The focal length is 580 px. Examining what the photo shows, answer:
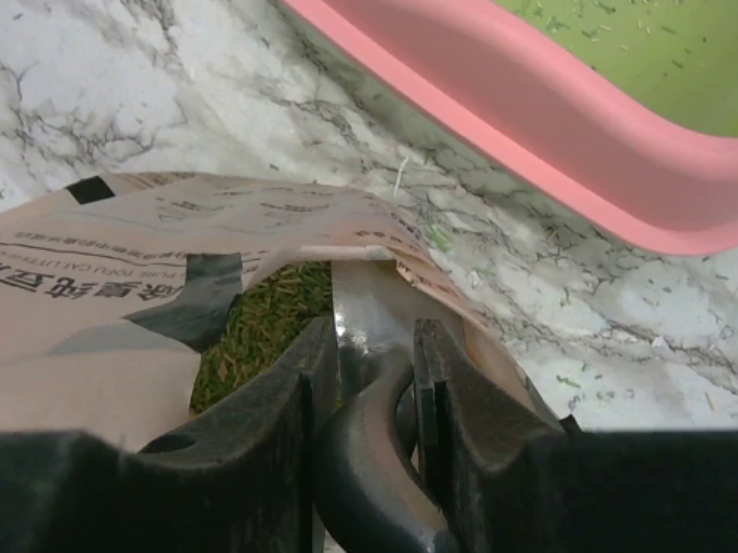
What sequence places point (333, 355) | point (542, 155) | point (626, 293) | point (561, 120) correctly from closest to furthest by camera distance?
point (333, 355) → point (561, 120) → point (542, 155) → point (626, 293)

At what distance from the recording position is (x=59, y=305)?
0.160 meters

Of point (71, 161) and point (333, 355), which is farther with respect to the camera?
point (71, 161)

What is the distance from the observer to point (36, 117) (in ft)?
1.232

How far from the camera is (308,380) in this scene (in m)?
0.104

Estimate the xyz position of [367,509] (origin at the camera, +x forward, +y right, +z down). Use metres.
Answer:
(0.088, 0.000, 0.035)

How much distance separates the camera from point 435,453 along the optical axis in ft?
0.335

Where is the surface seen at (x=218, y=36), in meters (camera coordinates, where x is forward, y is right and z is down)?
(0.368, -0.095, -0.152)

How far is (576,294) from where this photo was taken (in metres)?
0.358

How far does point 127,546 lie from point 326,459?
59 mm

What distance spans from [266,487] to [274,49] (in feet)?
1.134

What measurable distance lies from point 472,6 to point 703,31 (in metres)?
0.217

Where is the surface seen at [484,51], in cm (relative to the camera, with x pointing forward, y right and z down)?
(22.7, 4.6, -9.0)

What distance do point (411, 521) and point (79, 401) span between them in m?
0.079

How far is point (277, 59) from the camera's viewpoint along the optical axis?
0.366m

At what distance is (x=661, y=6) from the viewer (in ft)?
1.136

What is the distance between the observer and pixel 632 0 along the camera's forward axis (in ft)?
1.137

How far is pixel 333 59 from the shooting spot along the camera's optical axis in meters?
0.364

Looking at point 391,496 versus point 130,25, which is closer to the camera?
point 391,496

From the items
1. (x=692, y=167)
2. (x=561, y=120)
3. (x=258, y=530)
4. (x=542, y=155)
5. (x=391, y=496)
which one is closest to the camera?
(x=258, y=530)

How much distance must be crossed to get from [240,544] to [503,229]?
323 mm

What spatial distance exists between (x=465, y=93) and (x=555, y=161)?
53mm

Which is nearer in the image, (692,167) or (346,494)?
(346,494)
